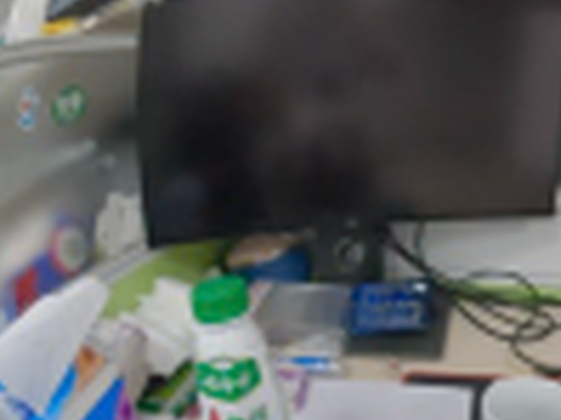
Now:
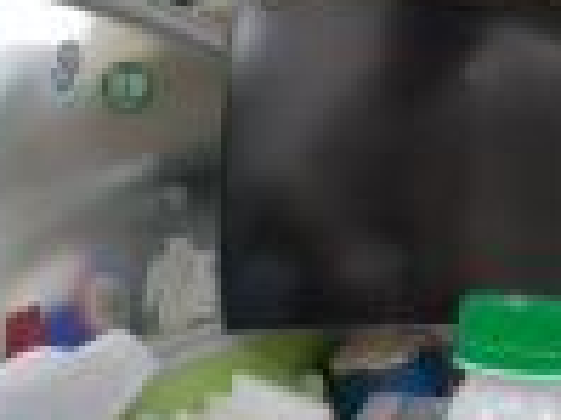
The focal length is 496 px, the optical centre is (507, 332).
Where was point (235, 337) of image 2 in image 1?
[156, 253]
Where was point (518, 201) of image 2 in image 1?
[349, 140]
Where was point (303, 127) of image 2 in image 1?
[194, 99]
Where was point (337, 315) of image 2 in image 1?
[224, 229]
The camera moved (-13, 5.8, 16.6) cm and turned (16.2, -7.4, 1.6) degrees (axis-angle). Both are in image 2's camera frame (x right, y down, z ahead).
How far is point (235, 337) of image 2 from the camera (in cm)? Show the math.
In image 1: (156, 253)
Lens distortion: too large to triangulate
Depth by eye ~ 42.8 cm
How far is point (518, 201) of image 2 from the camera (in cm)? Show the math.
In image 1: (349, 140)
Lens distortion: too large to triangulate
Depth by eye ~ 44.9 cm
